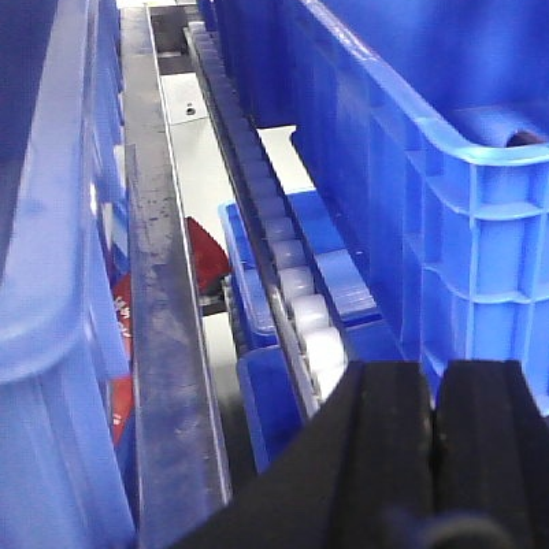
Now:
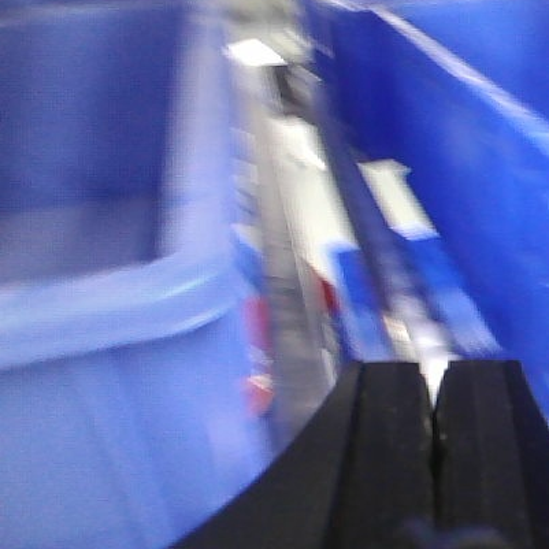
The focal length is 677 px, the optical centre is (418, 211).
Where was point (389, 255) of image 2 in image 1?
[279, 226]
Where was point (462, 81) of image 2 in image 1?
[350, 52]
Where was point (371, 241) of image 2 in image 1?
[261, 213]
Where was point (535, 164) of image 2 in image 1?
[418, 145]
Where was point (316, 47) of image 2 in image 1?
out of view
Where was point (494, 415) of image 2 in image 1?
on the gripper
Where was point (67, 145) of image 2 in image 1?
out of view
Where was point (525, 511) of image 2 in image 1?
on the gripper
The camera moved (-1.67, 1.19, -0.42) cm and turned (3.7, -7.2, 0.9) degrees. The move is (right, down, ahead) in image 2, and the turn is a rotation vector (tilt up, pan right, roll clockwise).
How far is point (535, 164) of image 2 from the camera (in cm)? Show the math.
Same point in image 1: (418, 145)
Lens distortion: small
Corrected for the turn = (418, 145) rotated by (-3.7, 7.2, -0.9) degrees = (503, 188)
Shift in x = 503 − 535 = -32 px
Pixels from centre = 503 − 418 = 85 px
Depth = (focal length × move right − pixels from centre × move ahead) ÷ shift = (677 × (-1.67) − 85 × (-0.42)) ÷ (-32) = (-1130.59 − (-35.7)) ÷ (-32) = -1094.89 ÷ (-32) = 34.2 cm
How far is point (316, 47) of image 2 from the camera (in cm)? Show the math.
Same point in image 1: out of view, so can't triangulate
Estimated depth ≈ 76.3 cm
